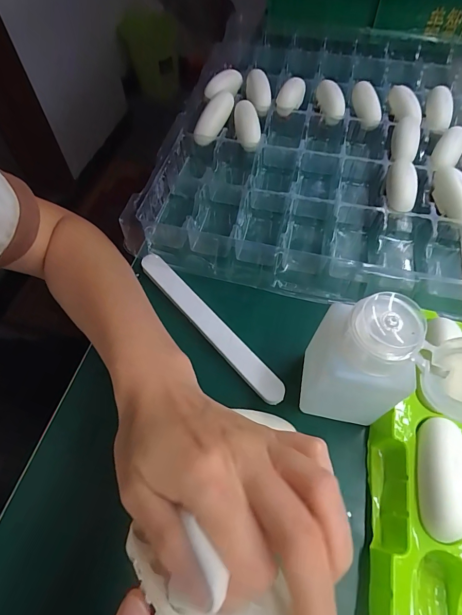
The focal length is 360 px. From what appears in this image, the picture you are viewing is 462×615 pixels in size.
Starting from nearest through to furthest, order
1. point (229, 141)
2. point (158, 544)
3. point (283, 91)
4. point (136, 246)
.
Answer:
point (158, 544)
point (136, 246)
point (229, 141)
point (283, 91)

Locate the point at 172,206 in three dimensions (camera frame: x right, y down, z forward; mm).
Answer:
(-61, -105, 373)

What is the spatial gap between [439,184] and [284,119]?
0.19 m

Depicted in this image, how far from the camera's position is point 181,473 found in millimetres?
137

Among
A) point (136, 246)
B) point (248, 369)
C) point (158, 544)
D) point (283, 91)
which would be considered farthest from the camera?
point (283, 91)

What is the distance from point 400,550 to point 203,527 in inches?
5.29

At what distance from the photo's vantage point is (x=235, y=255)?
322mm

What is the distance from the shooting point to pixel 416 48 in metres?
0.51

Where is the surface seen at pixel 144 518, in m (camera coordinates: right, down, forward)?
(-0.033, 0.082, 0.137)

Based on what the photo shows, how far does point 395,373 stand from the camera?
0.610 ft

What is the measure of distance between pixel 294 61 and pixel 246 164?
0.687 ft

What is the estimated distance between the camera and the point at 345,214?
0.34m

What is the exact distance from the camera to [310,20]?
51.0 centimetres

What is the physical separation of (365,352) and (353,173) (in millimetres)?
273

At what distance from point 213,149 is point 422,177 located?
0.22m

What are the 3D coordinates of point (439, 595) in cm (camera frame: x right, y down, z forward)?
(12.1, 16.7, 20.3)

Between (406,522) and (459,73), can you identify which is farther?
(459,73)

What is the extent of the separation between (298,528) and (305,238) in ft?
0.92

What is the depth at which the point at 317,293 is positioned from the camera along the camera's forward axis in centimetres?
30.2

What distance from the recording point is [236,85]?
43.6 cm

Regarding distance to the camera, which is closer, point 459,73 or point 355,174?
point 355,174

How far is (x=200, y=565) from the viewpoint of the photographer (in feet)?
0.39

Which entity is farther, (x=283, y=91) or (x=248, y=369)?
(x=283, y=91)
